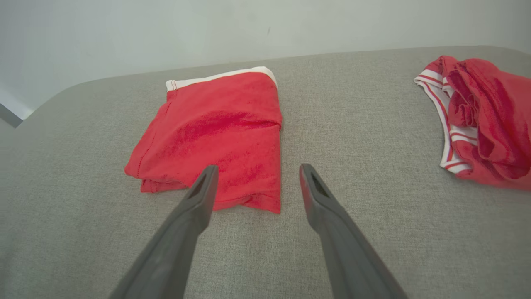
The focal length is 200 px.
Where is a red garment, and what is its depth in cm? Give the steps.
Location: (214, 127)
Edges: (141, 137), (279, 140)
Apparent size = √((279 − 141)² + (140 − 137)²) = 138 px
Actual size ≈ 16.3 cm
Depth = focal length × actual size / apparent size = 200 × 16.3 / 138 = 23.6 cm
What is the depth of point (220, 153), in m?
0.208
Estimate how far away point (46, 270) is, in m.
0.206
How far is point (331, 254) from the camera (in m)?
0.069
